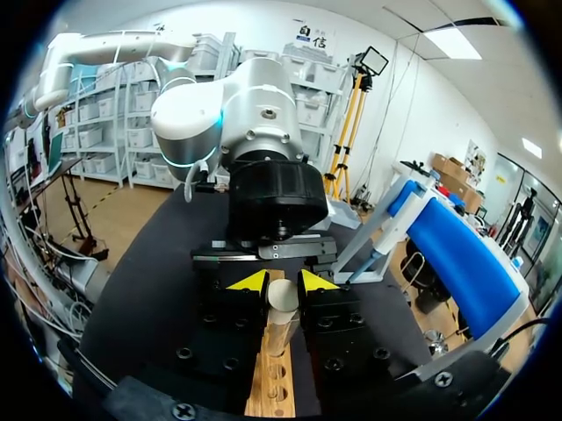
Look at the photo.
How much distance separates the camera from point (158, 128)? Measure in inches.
Around 6.8 inches
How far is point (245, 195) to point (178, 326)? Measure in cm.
Around 29.2 centimetres
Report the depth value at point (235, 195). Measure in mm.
Around 108 millimetres
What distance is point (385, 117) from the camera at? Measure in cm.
Around 207.3 centimetres
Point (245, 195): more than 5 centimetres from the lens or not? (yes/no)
Yes
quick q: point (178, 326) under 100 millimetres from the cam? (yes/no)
No
